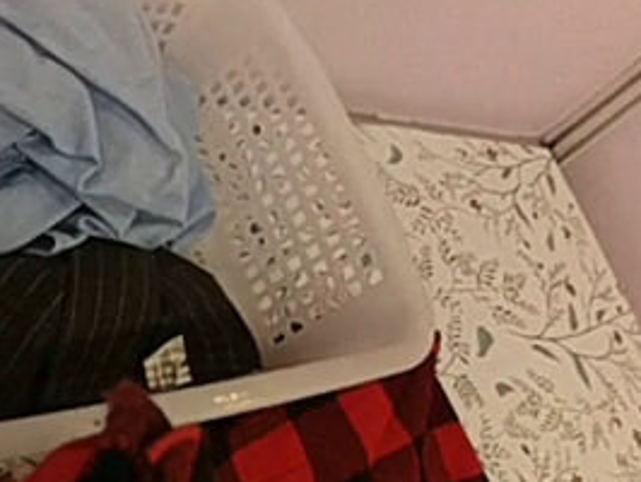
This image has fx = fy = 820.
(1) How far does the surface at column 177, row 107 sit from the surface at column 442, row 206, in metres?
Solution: ~0.280 m.
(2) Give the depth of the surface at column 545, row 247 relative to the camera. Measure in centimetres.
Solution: ~75.4 cm.
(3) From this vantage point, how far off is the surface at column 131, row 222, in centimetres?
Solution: ~36.7 cm.
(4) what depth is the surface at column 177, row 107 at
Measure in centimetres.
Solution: ~47.0 cm.
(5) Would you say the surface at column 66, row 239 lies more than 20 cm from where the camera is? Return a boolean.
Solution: True
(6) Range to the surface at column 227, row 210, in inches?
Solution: ~19.0 in.
